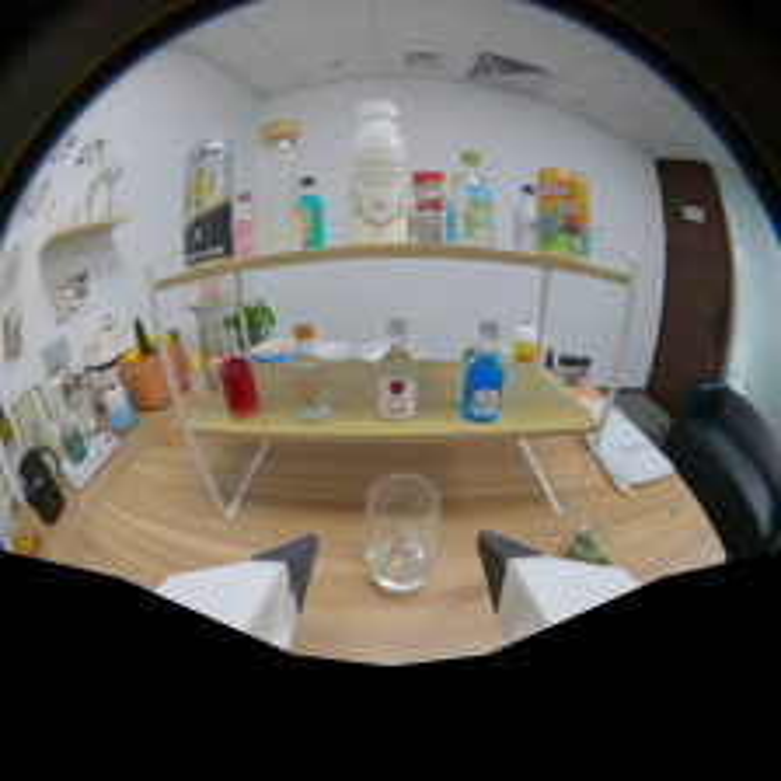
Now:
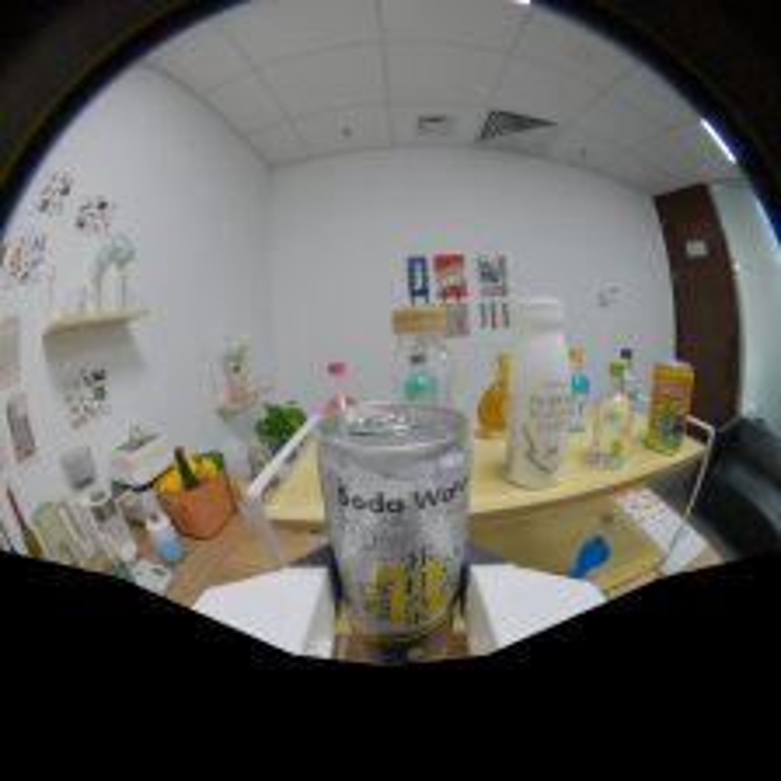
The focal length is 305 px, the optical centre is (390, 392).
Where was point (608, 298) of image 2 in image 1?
[593, 233]
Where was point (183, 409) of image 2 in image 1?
[155, 306]
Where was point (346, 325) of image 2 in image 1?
hidden
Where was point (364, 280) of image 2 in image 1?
[342, 191]
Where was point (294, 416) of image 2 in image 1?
[260, 312]
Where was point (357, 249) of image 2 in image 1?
[337, 163]
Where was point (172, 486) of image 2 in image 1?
[131, 358]
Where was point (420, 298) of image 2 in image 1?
hidden
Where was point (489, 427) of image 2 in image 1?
hidden
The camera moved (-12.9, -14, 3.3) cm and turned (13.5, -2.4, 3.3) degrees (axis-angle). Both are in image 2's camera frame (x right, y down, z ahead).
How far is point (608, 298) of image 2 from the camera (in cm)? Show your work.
Match in image 1: (593, 233)
Lens distortion: too large to triangulate
Estimated depth ≈ 185.3 cm
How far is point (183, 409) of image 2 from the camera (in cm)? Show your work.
Match in image 1: (155, 306)
Lens distortion: too large to triangulate
Estimated depth ≈ 102.8 cm
